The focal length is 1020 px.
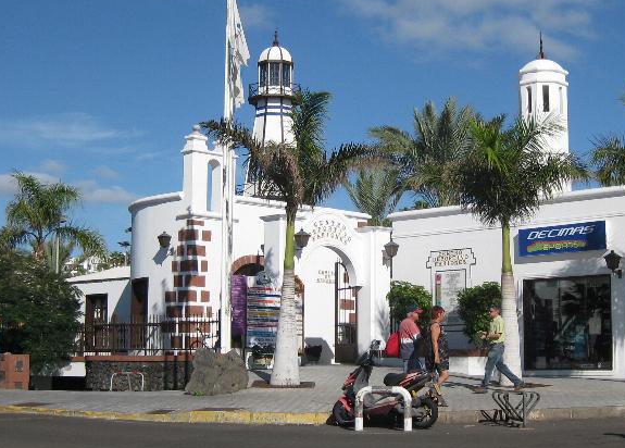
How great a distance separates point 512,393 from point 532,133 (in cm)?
534

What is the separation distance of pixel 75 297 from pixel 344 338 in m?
7.59

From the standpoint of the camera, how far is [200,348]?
19.8 meters

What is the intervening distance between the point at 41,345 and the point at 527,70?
31.0m

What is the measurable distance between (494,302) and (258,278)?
6223 millimetres

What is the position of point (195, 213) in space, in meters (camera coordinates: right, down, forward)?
(-2.98, -0.26, 26.17)

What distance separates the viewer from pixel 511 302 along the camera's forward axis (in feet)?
64.1

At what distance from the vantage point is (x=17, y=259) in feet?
100

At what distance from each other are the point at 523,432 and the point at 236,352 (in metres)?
7.27

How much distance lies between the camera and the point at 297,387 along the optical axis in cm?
1993

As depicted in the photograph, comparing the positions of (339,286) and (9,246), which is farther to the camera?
(9,246)

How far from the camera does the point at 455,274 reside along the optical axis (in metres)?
27.1

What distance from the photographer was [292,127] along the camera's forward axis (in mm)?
20610

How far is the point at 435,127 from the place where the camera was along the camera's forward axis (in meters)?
44.8

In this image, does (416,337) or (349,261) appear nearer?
(416,337)

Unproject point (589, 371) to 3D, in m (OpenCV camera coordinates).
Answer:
(6.61, 3.52, 24.17)

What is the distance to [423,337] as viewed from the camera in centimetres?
1657

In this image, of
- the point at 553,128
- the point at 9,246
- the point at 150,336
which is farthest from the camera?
the point at 9,246

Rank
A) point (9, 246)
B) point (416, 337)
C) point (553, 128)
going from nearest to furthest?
1. point (416, 337)
2. point (553, 128)
3. point (9, 246)

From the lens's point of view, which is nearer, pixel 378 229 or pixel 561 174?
pixel 561 174

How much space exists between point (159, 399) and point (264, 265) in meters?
8.63

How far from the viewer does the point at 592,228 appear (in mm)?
24146

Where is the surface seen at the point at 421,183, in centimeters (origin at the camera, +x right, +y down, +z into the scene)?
(220, -82, 2060)
